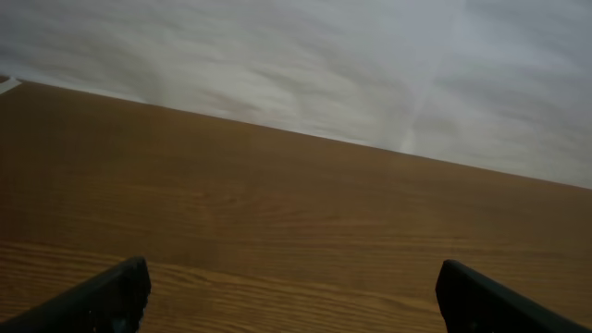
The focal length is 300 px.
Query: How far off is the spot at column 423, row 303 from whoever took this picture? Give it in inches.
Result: It's 12.4 inches away.
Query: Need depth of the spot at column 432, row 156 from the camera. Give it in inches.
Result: Approximately 25.9 inches.
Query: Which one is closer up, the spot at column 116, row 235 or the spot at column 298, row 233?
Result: I'd say the spot at column 116, row 235.
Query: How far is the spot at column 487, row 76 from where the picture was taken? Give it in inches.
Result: About 22.5 inches.
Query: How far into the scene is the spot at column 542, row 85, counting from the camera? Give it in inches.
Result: The depth is 22.7 inches.
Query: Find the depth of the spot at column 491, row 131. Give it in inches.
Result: About 24.7 inches from the camera.
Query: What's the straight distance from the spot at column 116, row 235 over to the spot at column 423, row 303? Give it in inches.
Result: Around 13.0 inches.
